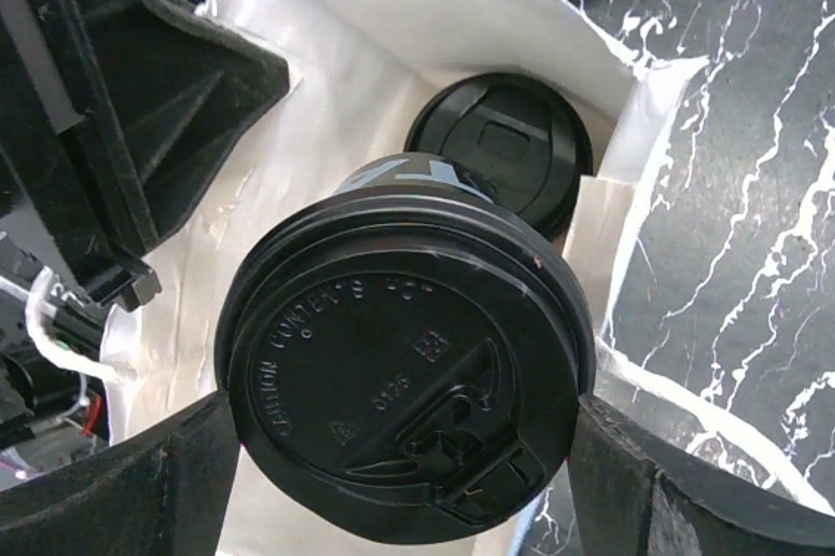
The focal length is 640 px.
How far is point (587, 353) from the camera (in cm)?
13.6
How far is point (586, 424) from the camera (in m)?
0.128
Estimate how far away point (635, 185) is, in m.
0.182
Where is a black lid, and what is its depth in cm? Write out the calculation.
Location: (496, 124)
Edges: (487, 179), (545, 86)
Apparent size = sqrt((545 - 487)^2 + (179 - 86)^2) = 110 px
Real size: about 4.8 cm
Distance from the camera = focal length * real size / apparent size = 640 * 4.8 / 110 = 27.9 cm
